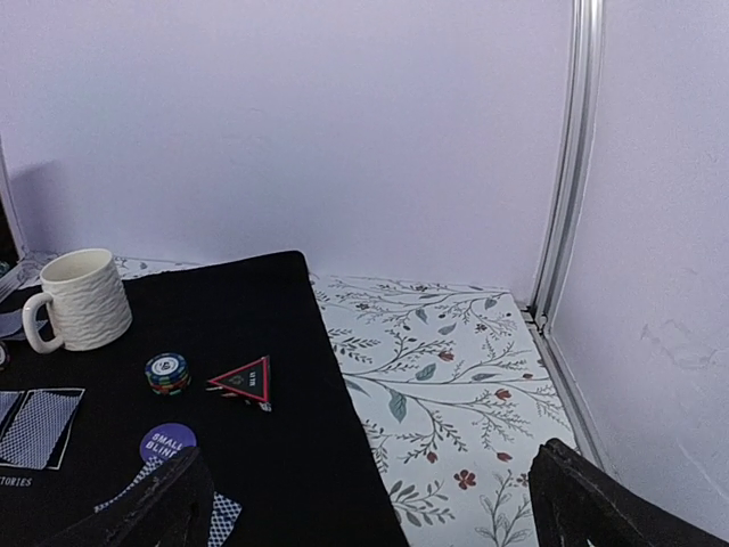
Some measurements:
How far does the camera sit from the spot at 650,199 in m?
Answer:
0.284 m
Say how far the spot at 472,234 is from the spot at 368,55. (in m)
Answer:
0.264 m
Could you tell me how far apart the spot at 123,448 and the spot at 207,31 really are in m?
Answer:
0.486 m
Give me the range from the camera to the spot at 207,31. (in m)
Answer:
0.415 m
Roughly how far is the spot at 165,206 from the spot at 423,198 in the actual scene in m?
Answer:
0.373 m
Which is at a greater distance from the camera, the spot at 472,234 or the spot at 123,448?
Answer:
the spot at 472,234
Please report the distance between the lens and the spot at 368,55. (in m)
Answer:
0.418 m
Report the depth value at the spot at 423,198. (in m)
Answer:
0.486 m
